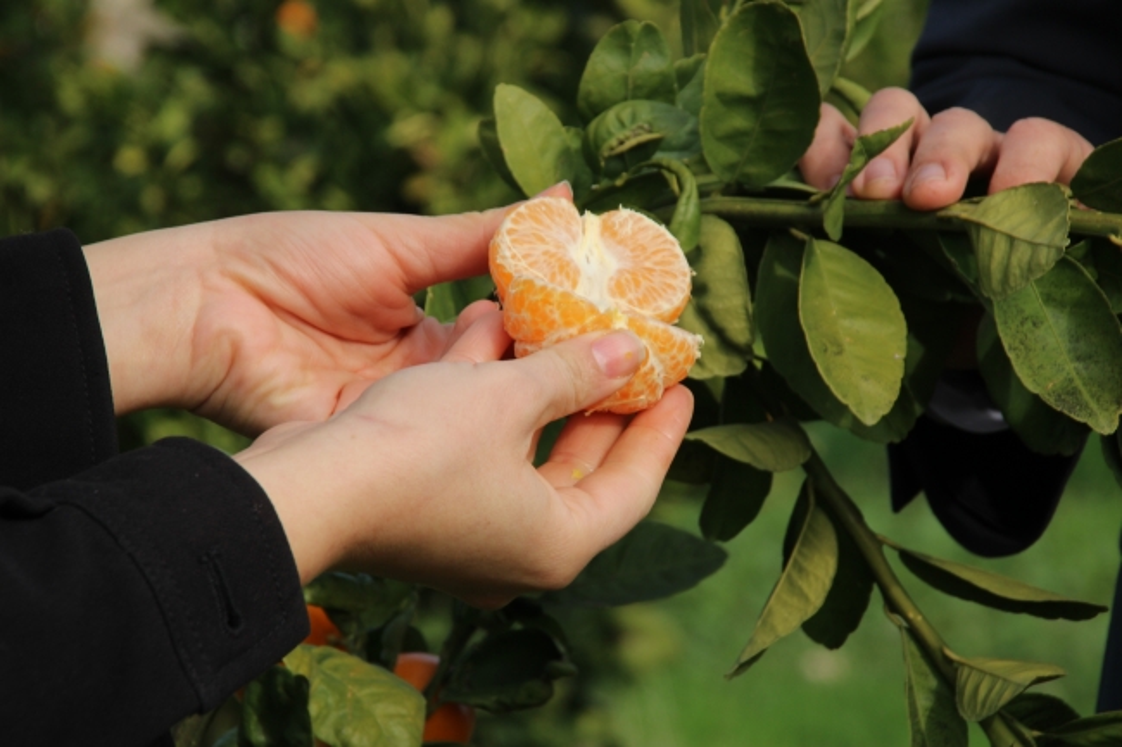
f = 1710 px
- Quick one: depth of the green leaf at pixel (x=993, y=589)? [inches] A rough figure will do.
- 24 inches
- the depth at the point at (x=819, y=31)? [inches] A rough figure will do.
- 25 inches
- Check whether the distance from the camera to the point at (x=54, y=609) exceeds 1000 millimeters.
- No
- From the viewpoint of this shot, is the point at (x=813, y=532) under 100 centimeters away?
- Yes
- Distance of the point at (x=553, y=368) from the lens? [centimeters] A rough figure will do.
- 61 centimeters
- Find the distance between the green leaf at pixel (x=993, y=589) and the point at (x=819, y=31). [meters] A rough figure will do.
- 0.21 meters
